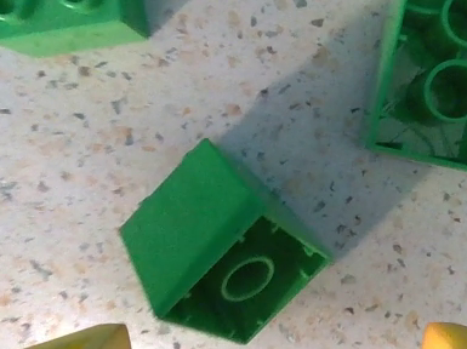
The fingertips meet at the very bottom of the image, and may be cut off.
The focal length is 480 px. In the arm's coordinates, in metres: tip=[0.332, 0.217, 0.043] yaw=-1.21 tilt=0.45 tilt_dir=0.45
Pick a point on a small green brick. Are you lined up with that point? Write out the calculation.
Small green brick: at (225, 264)
Spot straight below the gripper: (279, 314)
Offset right in the image ≈ -0.011 m
Offset up in the image ≈ 0.014 m
Image right, in the arm's axes = (cos(yaw), sin(yaw)) = (cos(-1.21), sin(-1.21)) = (0.353, -0.936)
Image up, in the arm's axes = (-sin(yaw), cos(yaw)) = (0.936, 0.353)
Move = offset right · image right + offset up · image up = -0.011 · (0.353, -0.936) + 0.014 · (0.936, 0.353) = (0.009, 0.015) m
Goal = tip + move = (0.332, 0.217) + (0.009, 0.015) = (0.341, 0.232) m
Distance to move = √(0.009² + 0.015²) = 0.017 m
Lined up (within 0.02 m)? 0.017 < 0.02, so yes
